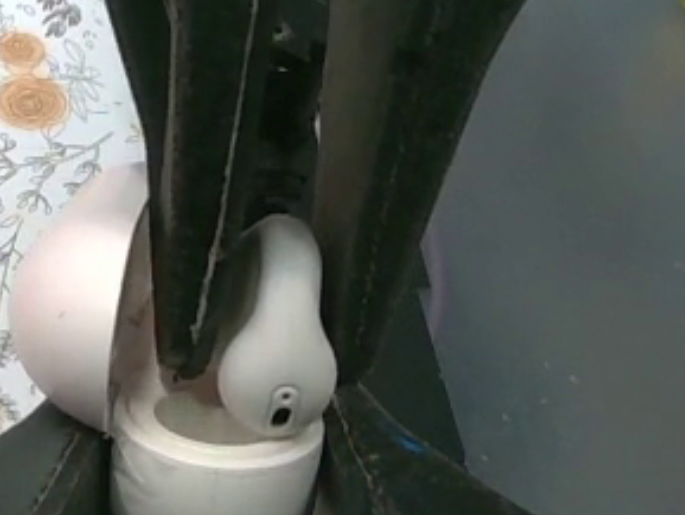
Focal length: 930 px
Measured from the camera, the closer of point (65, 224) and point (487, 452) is point (65, 224).
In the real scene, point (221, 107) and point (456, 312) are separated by 408 mm, point to point.
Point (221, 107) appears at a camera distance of 86 mm.
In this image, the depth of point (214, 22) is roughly 82 mm.
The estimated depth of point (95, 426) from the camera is 100 mm.
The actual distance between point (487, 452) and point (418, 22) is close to 376 mm.
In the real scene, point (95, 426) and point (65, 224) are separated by 23 mm, point to point.
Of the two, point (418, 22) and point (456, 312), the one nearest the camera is point (418, 22).
